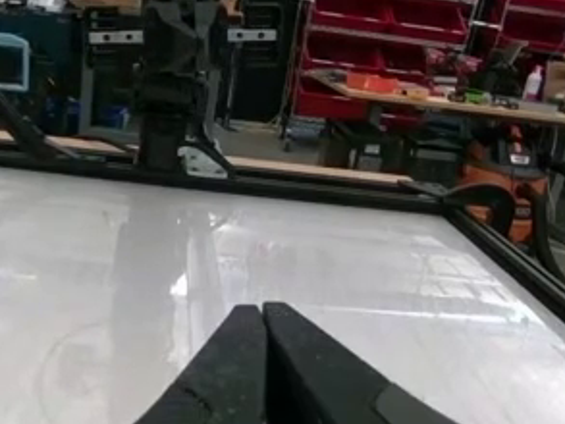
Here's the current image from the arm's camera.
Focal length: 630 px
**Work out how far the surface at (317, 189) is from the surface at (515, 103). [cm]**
289.4 centimeters

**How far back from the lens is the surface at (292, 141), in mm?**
3889 millimeters

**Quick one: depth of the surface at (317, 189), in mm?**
786 millimeters

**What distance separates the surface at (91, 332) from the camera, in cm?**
41.5 centimeters

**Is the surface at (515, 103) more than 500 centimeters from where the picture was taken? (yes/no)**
No

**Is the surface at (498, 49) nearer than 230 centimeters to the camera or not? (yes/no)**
No

